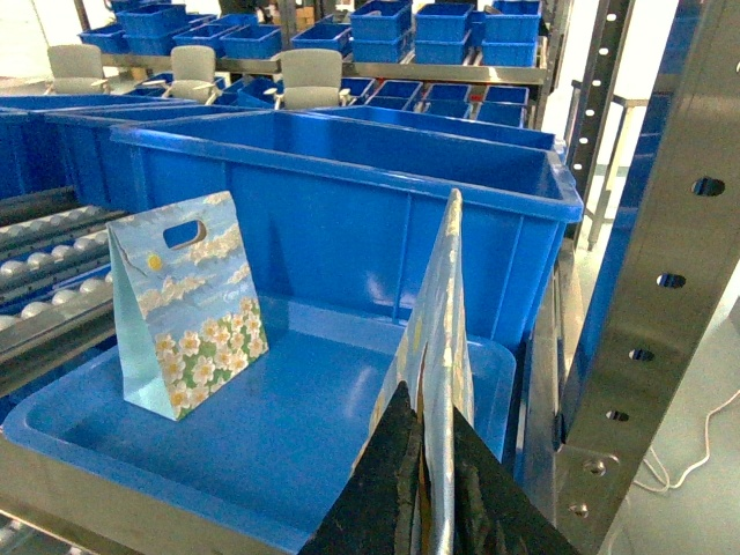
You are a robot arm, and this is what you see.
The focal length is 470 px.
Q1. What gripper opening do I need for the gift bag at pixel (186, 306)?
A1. 120mm

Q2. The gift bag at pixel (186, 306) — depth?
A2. 355mm

